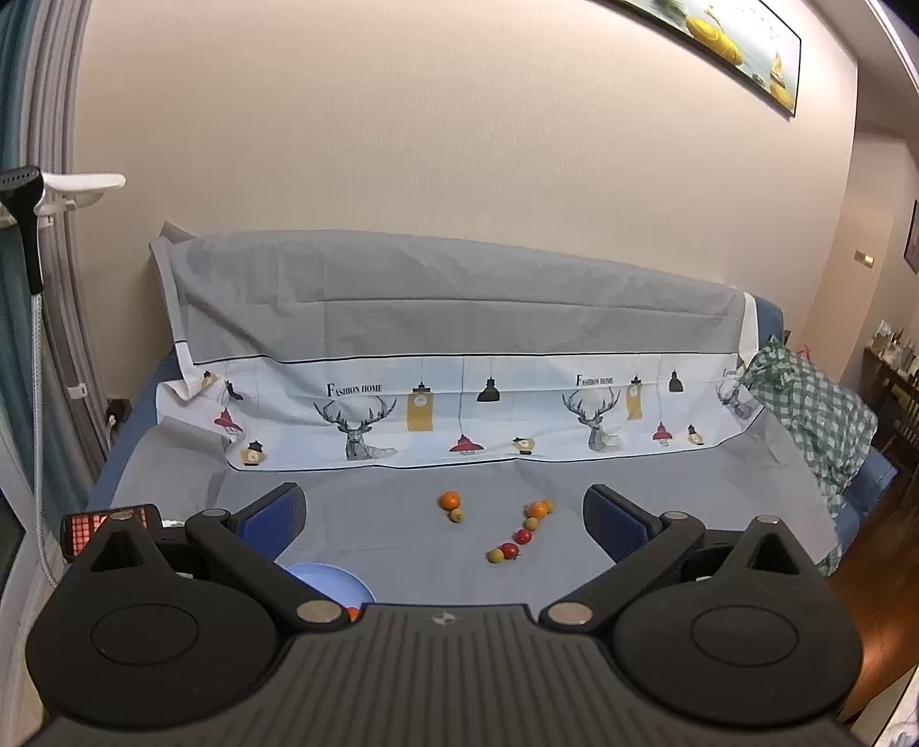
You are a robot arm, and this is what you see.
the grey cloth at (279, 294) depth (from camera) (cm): 81.0
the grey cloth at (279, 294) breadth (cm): 25.6
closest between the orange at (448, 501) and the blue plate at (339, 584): blue plate
